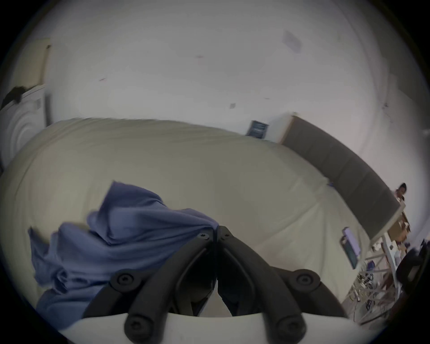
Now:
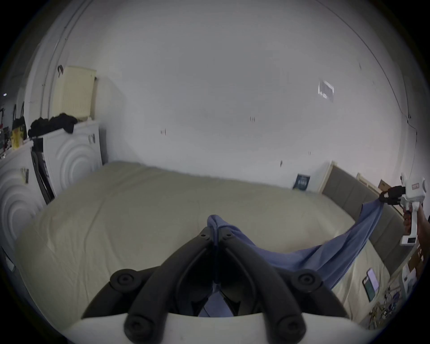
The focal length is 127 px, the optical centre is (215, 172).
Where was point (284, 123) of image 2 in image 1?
[237, 63]
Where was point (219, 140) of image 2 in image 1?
[159, 79]
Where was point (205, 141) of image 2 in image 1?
[143, 81]
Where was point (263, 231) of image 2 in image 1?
[199, 166]
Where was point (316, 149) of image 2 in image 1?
[275, 97]
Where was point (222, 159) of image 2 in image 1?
[162, 99]
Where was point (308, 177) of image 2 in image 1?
[264, 125]
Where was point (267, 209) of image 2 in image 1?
[210, 145]
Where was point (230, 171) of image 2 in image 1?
[172, 114]
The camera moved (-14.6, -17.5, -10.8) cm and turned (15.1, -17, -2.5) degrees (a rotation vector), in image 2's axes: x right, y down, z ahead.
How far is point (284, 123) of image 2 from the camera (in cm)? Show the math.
In image 1: (237, 63)
Lens distortion: too large to triangulate
Depth by eye ≈ 85.5 cm
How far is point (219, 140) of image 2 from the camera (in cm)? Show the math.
In image 1: (159, 79)
Lens distortion: too large to triangulate
Depth by eye ≈ 92.0 cm
